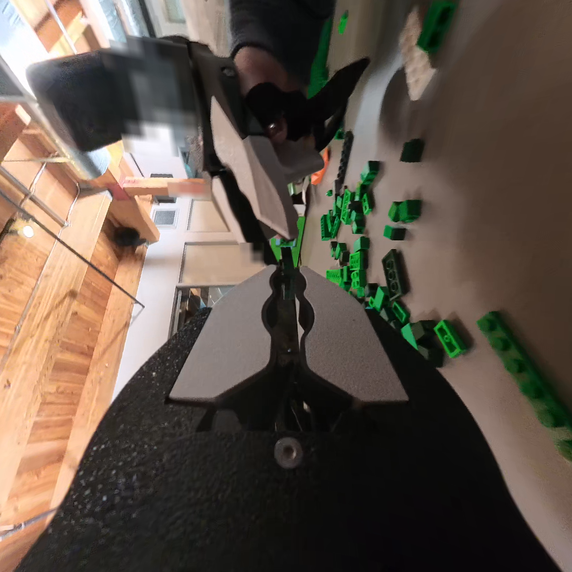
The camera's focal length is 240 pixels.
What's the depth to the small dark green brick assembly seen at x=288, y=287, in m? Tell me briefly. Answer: Roughly 0.133 m.
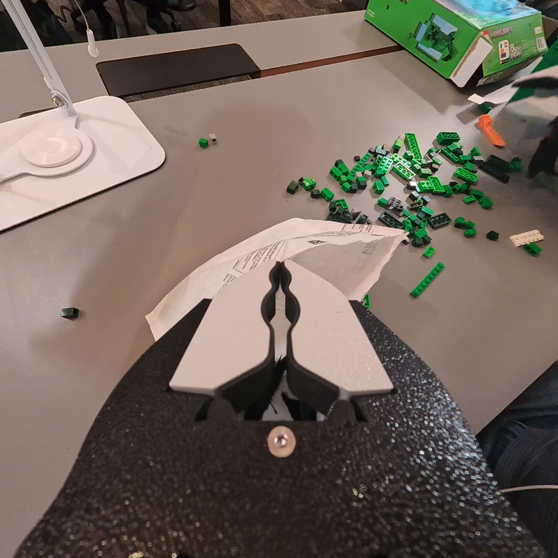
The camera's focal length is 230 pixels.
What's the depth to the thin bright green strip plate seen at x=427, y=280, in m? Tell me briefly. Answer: Roughly 0.278 m.
